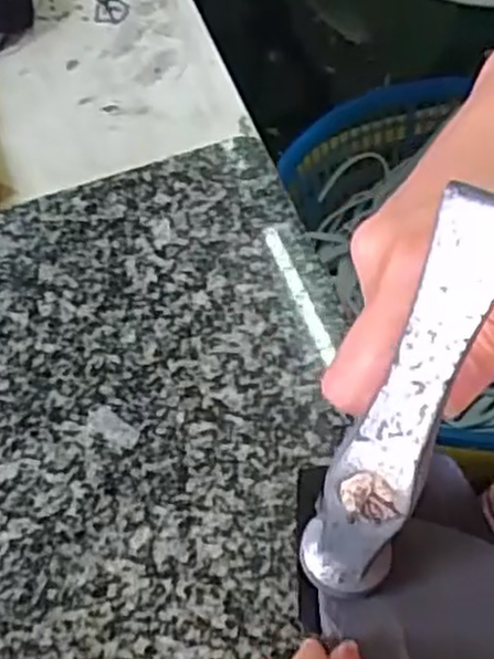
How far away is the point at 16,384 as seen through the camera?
31.3 cm

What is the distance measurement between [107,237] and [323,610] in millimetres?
182

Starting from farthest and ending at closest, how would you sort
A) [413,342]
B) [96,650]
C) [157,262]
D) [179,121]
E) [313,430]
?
[179,121] → [157,262] → [313,430] → [96,650] → [413,342]

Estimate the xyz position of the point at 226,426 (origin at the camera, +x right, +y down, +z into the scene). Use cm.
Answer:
(-0.8, 3.7, 30.2)

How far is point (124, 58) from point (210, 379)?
0.213 m

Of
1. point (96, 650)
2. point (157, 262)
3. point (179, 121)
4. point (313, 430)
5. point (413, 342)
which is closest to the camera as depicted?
point (413, 342)

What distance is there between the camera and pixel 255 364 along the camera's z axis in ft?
1.032

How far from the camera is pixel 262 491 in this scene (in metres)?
0.288

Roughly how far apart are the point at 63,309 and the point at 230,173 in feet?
0.326

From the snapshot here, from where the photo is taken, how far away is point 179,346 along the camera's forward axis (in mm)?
319

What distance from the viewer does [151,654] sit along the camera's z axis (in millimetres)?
261

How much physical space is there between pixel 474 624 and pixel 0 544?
0.545 ft

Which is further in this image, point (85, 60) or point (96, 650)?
point (85, 60)

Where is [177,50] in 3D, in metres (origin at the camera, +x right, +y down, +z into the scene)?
(-0.038, -0.151, 0.433)

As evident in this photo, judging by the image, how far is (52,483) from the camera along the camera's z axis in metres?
0.292

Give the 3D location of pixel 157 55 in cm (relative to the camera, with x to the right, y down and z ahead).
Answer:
(-4.9, -14.9, 43.3)

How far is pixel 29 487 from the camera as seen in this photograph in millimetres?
291

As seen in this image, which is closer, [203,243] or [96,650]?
[96,650]

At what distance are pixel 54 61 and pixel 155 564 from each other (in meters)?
0.289

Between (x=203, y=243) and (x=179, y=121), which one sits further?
(x=179, y=121)

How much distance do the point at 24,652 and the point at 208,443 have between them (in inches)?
3.83

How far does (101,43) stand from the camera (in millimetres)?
440

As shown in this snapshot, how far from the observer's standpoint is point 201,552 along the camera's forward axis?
27.7 centimetres
